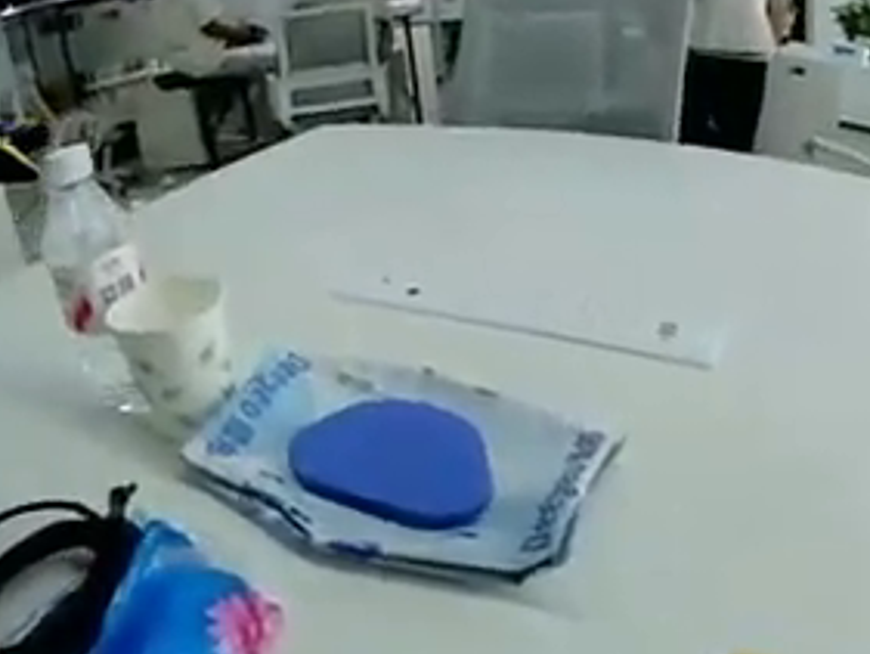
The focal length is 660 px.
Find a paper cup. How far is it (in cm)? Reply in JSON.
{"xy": [196, 382], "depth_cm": 37.2}
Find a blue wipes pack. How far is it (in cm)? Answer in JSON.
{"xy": [187, 630], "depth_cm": 24.8}
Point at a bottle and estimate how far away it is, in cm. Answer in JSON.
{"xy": [91, 258], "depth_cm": 38.1}
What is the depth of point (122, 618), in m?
0.25
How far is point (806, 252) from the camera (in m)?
0.51
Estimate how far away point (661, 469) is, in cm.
31.7
